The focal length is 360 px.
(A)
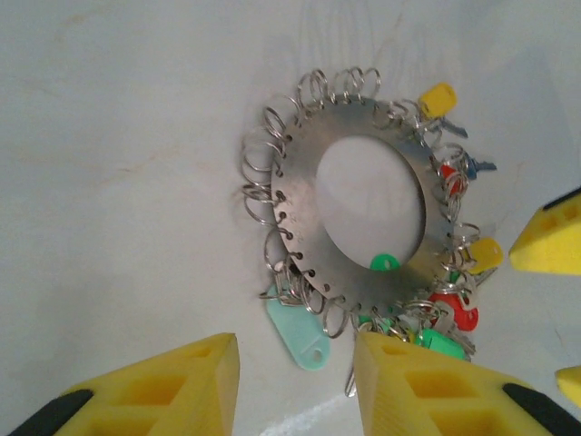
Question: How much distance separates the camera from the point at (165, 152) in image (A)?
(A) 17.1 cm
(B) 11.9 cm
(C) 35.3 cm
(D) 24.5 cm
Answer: (A)

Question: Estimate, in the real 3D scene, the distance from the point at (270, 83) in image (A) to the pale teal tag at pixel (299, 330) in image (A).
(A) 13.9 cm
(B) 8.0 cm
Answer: (A)

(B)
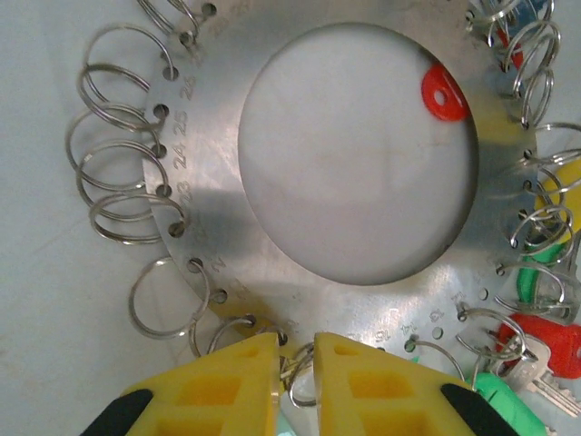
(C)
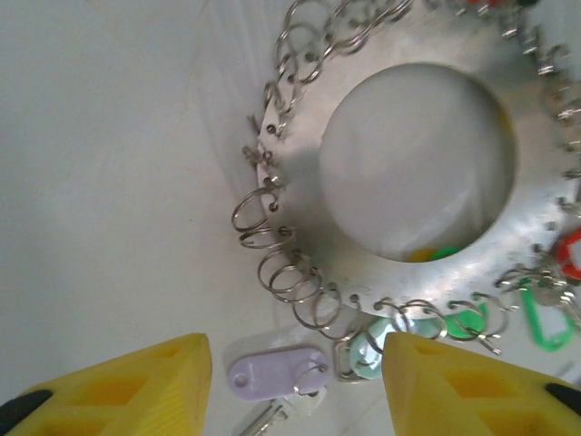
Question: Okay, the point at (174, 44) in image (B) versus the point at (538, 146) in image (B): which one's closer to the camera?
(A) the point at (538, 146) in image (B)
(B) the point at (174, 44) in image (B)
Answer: (B)

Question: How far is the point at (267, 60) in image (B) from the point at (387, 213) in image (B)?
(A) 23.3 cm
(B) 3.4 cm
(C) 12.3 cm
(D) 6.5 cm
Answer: (D)

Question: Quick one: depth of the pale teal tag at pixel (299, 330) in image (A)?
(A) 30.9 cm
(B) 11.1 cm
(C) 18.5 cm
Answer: (C)

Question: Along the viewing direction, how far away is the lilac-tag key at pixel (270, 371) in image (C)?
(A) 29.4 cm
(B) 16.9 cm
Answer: (B)

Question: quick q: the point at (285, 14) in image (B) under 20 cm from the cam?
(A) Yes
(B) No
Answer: (A)

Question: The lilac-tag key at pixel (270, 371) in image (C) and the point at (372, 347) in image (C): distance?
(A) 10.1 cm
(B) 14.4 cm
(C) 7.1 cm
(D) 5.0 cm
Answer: (D)

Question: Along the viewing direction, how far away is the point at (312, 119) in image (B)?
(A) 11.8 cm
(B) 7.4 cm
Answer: (A)

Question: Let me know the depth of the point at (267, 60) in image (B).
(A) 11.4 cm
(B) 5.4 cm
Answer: (A)

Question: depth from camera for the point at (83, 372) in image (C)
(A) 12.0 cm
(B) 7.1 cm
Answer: (B)

